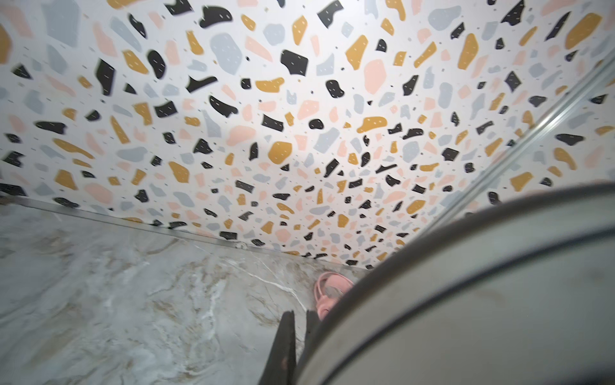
Q: How do the spot at (160, 46) and the spot at (76, 162) compare, which is closer to the camera? Reply in plain English.
A: That's the spot at (160, 46).
Q: Not the pixel distance, the real one: how far is the spot at (76, 162) from the spot at (311, 343)? (in inches) Reply in plain English.
A: It comes to 26.5 in.
Q: Tell me the distance between the camera and the spot at (311, 343). (in inches) Reply in plain English.
A: Around 2.6 in.
Q: depth from camera for the spot at (146, 100)
(in inches) Reply in plain English.
A: 16.9 in.
Q: Please tell me the depth of the spot at (259, 48) as seen from the camera. (in inches) Reply in plain English.
A: It's roughly 16.0 in from the lens.
